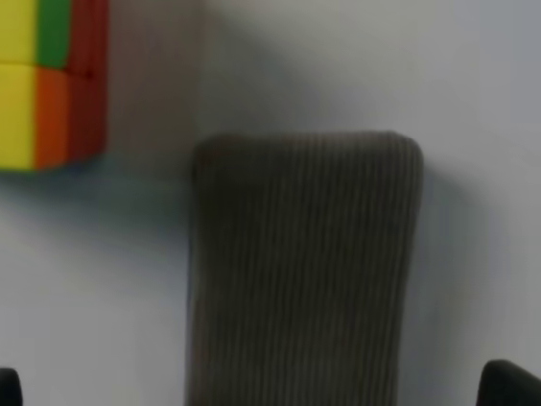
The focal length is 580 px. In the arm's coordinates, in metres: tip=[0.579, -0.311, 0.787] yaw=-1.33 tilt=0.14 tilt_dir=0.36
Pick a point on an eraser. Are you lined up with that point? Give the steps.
Eraser: pixel (301, 289)
Where the gripper would land: (242, 300)
Offset right in the picture ≈ 0.016 m
Offset up in the picture ≈ 0.003 m
Picture right, in the arm's axes = (cos(yaw), sin(yaw)) = (cos(-1.33), sin(-1.33)) = (0.238, -0.971)
Picture up, in the arm's axes = (-sin(yaw), cos(yaw)) = (0.971, 0.238)
Move = offset right × picture right + offset up × picture up = 0.016 × (0.238, -0.971) + 0.003 × (0.971, 0.238) = (0.007, -0.015) m
Target = tip + move = (0.579, -0.311) + (0.007, -0.015) = (0.586, -0.326) m
Length of the move = √(0.007² + (-0.015)²) = 0.017 m
Lined up (within 0.02 m)? 0.017 < 0.02, so yes
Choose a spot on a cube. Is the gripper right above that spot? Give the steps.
Cube: pixel (14, 81)
Where the gripper would land: (242, 300)
Offset right in the picture ≈ -0.044 m
Offset up in the picture ≈ 0.058 m
Picture right, in the arm's axes = (cos(yaw), sin(yaw)) = (cos(-1.33), sin(-1.33)) = (0.238, -0.971)
Picture up, in the arm's axes = (-sin(yaw), cos(yaw)) = (0.971, 0.238)
Move = offset right × picture right + offset up × picture up = -0.044 × (0.238, -0.971) + 0.058 × (0.971, 0.238) = (0.046, 0.057) m
Target = tip + move = (0.579, -0.311) + (0.046, 0.057) = (0.625, -0.254) m
Length of the move = √(0.046² + 0.057²) = 0.073 m
Lined up (within 0.02 m)? 0.073 ≥ 0.02, so no
